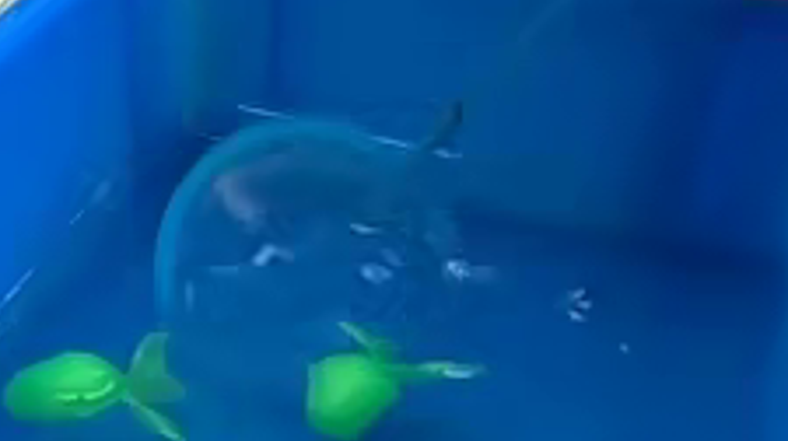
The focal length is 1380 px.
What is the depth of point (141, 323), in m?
0.316
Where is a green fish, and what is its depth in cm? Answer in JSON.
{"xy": [75, 383], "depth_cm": 28.6}
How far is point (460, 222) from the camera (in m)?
0.353
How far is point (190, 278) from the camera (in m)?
0.319
